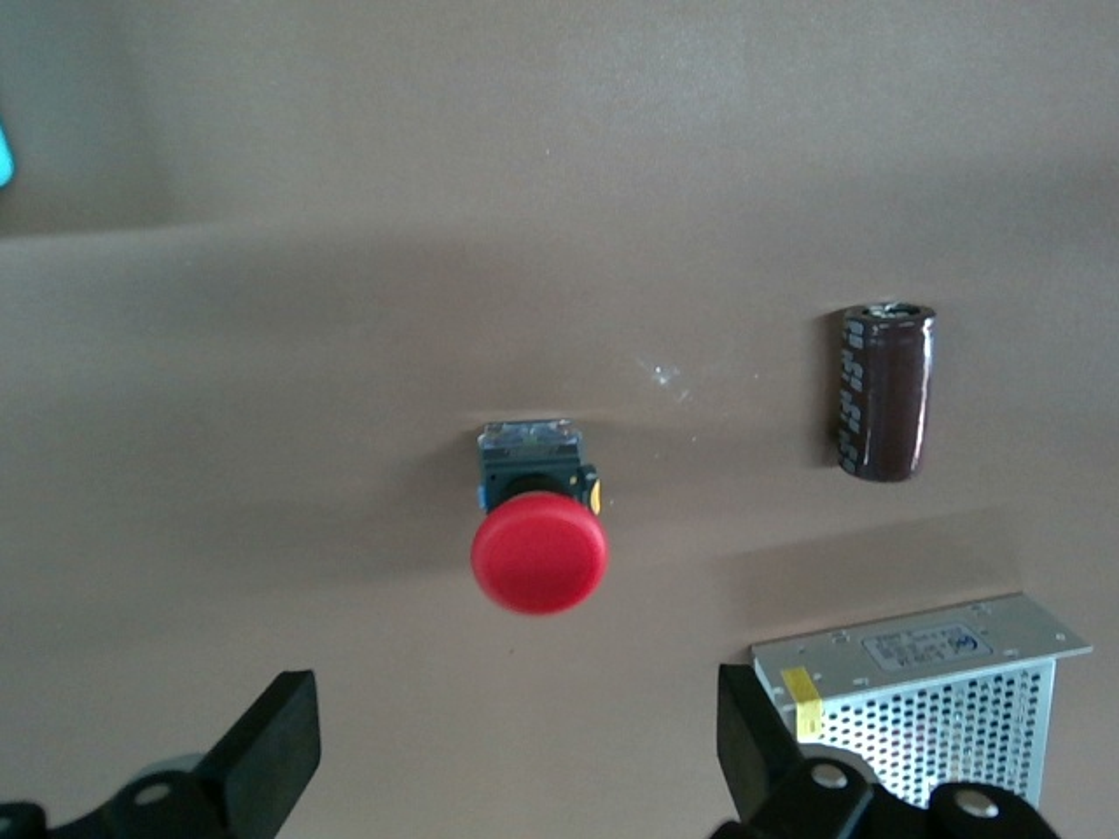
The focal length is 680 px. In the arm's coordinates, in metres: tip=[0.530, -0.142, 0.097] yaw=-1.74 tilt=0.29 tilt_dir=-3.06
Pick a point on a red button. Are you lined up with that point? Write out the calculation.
Red button: at (539, 551)
Going straight down, the gripper lands at: (519, 603)
Gap right in the image ≈ 0.006 m
Gap up in the image ≈ 0.016 m
Image right, in the arm's axes = (cos(yaw), sin(yaw)) = (cos(-1.74), sin(-1.74)) = (-0.168, -0.986)
Image up, in the arm's axes = (-sin(yaw), cos(yaw)) = (0.986, -0.168)
Move = gap right × image right + gap up × image up = 0.006 × (-0.168, -0.986) + 0.016 × (0.986, -0.168) = (0.015, -0.009) m
New position = tip + move = (0.530, -0.142) + (0.015, -0.009) = (0.545, -0.151) m
Distance to move = √(0.015² + (-0.009)²) = 0.017 m
Lined up (within 0.02 m)? 0.017 < 0.02, so yes
